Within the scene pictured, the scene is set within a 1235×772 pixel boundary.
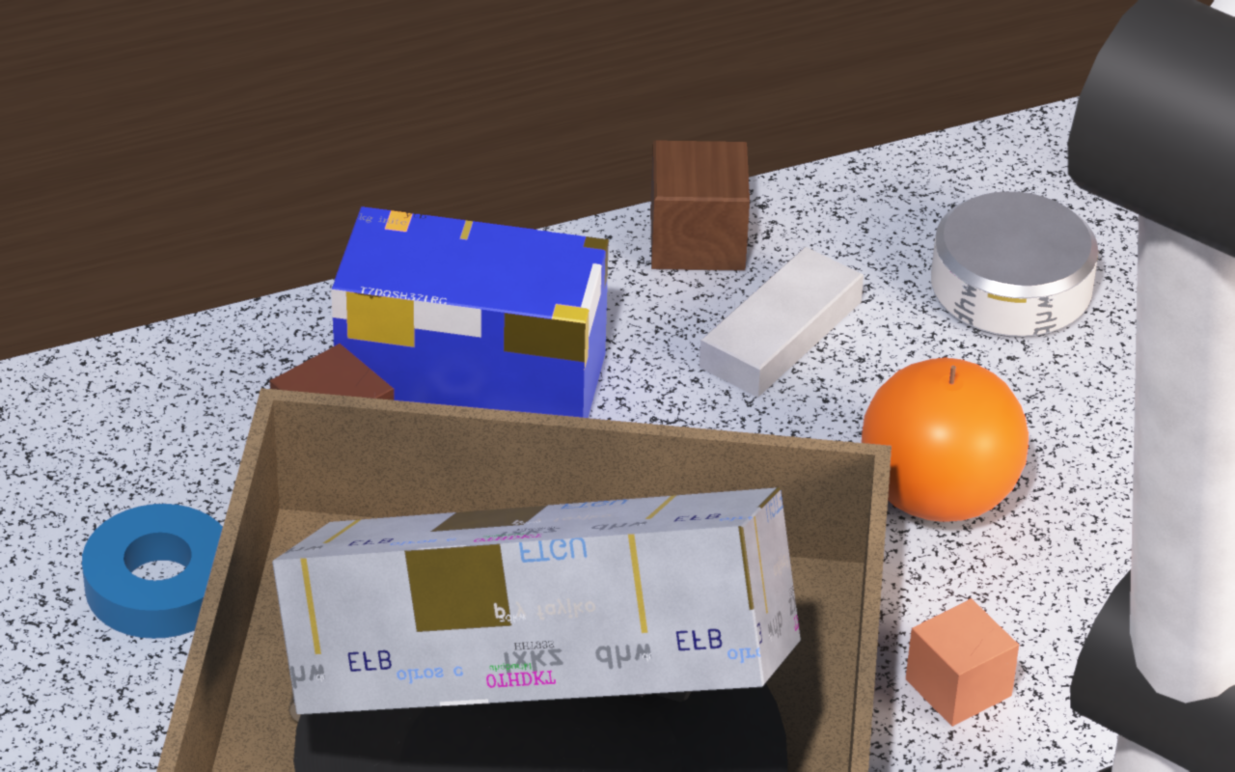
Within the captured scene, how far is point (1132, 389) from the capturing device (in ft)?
5.849

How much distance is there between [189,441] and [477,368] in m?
0.149

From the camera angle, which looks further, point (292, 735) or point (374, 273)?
point (374, 273)

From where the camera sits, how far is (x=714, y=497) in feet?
4.917

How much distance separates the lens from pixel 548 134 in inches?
125.05

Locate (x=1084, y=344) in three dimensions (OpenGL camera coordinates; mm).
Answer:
(242, 21, -1807)

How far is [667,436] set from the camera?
1639mm

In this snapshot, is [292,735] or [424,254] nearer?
[292,735]

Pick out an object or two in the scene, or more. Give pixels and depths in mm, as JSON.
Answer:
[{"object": "can", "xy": [1014, 263], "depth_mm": 1800}, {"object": "box", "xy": [539, 602], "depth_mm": 1465}]

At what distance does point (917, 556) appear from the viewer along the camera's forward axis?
5.543ft

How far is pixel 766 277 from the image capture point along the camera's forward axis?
1841 mm

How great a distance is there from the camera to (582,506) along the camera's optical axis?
1.519 m

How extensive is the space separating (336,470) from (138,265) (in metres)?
1.386

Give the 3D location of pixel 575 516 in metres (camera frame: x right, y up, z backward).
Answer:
(-0.018, -0.056, -1.499)

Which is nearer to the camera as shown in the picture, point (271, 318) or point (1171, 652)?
point (1171, 652)

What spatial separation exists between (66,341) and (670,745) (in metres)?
1.469

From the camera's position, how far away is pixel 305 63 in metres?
3.247

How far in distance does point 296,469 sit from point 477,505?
89 millimetres
